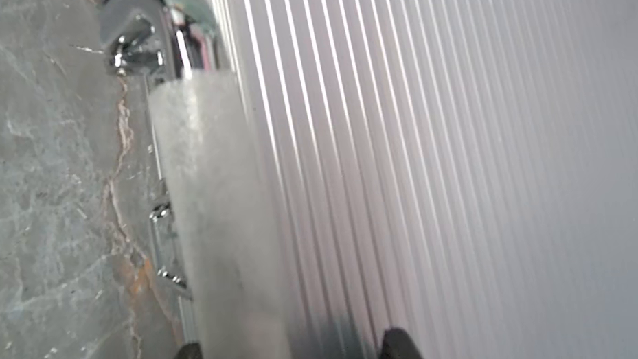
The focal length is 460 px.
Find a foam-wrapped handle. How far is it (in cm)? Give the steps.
Pixel: (226, 226)
Endpoints: (193, 301), (280, 284)
Apparent size = sqrt((280 - 193)^2 + (301 - 284)^2) = 89 px
Actual size ≈ 1.4 cm
Depth = focal length * actual size / apparent size = 460 * 1.4 / 89 = 7.2 cm
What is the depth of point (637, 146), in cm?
16.0
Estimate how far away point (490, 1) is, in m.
0.14
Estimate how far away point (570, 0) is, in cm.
15.7
